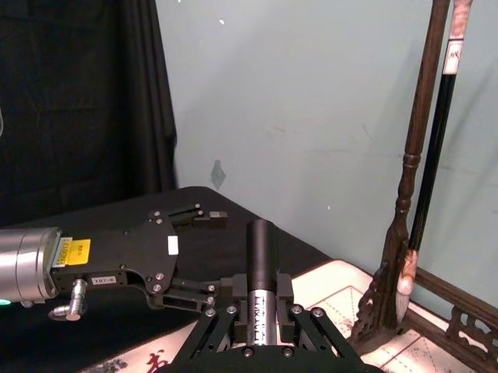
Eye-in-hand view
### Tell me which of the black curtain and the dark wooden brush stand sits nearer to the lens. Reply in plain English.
Of the black curtain and the dark wooden brush stand, the camera is closer to the dark wooden brush stand.

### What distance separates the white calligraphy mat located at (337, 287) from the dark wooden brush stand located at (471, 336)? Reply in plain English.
The 3D distance between the white calligraphy mat located at (337, 287) and the dark wooden brush stand located at (471, 336) comes to 18.0 centimeters.

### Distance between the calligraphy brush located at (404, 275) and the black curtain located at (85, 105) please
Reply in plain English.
The segment joining the calligraphy brush located at (404, 275) and the black curtain located at (85, 105) has a length of 78.6 centimeters.

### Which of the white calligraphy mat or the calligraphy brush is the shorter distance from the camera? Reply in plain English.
In the depth comparison of the white calligraphy mat and the calligraphy brush, the closer one is the calligraphy brush.

